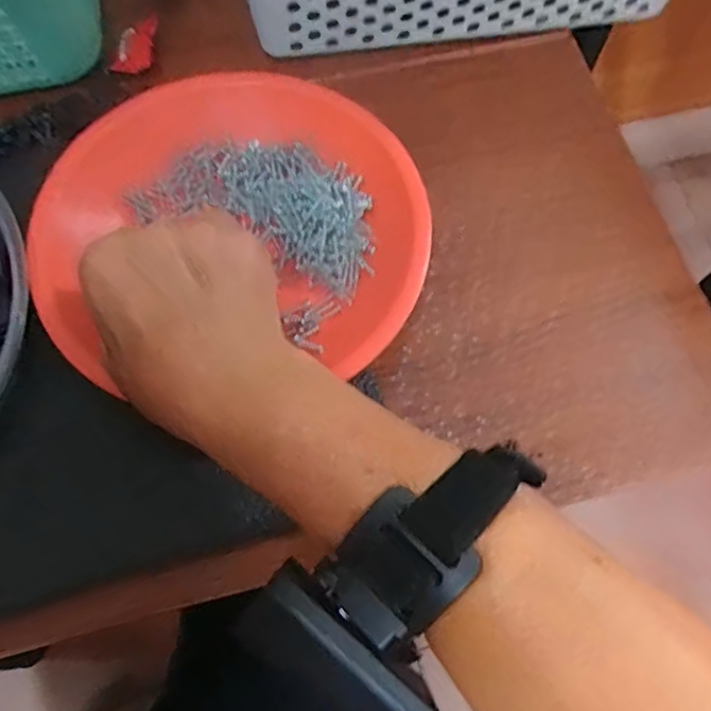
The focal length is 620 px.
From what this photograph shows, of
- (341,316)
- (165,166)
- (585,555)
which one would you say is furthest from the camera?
(165,166)

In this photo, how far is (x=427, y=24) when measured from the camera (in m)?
0.391

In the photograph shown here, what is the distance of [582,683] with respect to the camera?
162mm

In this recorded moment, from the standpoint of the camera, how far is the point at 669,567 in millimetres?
915

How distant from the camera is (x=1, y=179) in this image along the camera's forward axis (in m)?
0.373

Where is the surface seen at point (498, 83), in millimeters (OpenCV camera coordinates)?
(93, -177, 406)

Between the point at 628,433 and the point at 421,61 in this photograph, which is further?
the point at 421,61

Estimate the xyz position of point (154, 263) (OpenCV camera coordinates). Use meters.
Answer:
(-0.076, -0.035, 0.234)

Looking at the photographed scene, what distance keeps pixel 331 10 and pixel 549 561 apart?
0.333m

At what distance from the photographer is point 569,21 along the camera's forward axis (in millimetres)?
407

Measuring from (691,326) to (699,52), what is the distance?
31.87 inches

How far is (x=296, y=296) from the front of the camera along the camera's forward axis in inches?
12.88

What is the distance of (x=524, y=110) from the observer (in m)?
0.396

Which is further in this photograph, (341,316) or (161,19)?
(161,19)

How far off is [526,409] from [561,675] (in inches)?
6.90

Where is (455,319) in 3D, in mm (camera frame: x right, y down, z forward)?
(55, -19, 339)

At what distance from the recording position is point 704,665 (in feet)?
0.530

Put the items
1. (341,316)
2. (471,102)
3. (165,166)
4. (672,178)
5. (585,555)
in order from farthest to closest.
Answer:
(672,178), (471,102), (165,166), (341,316), (585,555)

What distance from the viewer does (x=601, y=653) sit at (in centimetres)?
16.3

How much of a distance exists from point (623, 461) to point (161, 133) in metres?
0.303

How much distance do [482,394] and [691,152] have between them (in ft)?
3.039

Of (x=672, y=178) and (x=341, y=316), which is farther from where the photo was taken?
(x=672, y=178)

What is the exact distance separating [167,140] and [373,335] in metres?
0.167
